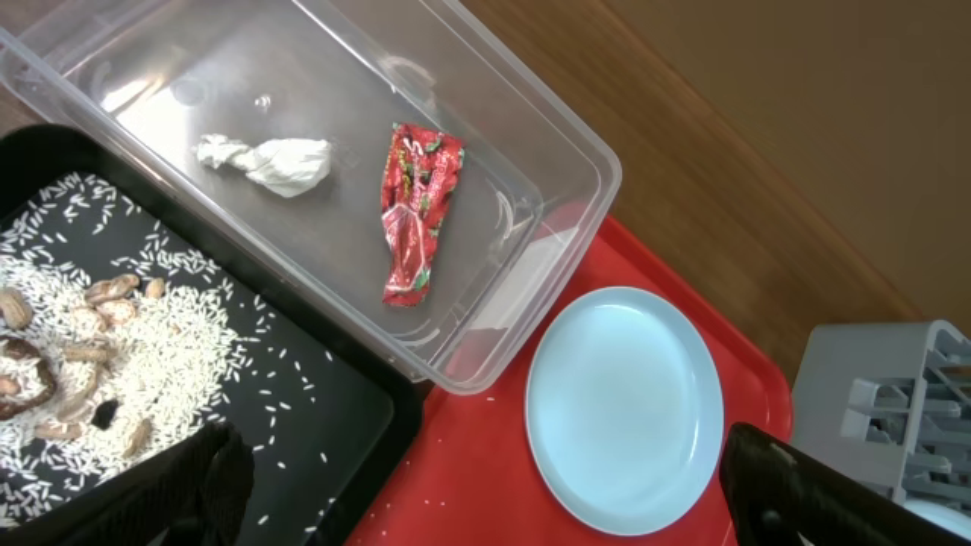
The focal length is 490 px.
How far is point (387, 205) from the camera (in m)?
0.341
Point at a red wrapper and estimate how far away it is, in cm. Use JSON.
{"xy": [427, 153], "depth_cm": 36.3}
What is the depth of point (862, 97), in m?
0.434
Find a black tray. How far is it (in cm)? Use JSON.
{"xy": [358, 423], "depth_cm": 31.9}
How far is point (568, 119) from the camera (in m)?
0.307
